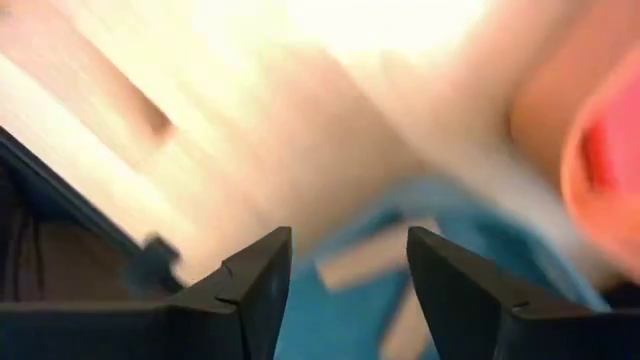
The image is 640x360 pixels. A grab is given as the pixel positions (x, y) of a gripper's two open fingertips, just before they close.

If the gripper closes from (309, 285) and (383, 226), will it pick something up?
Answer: No

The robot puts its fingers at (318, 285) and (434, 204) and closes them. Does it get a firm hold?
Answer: Yes

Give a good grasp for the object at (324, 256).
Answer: [[336, 217], [392, 276]]

